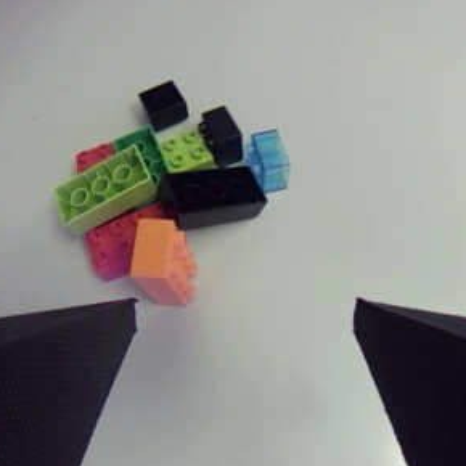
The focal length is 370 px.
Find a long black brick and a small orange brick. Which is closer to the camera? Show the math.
Long black brick: pixel (217, 198), depth: about 22.2 cm
Small orange brick: pixel (164, 259), depth: about 17.6 cm
Comparison: 17.6 < 22.2
Closer to the camera: small orange brick
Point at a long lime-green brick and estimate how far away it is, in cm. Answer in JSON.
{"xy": [106, 190], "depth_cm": 21.9}
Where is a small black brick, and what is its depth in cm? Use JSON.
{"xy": [164, 102], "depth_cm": 27.5}
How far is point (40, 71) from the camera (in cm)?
33.6
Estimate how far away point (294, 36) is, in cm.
34.9
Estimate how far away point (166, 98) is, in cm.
28.0
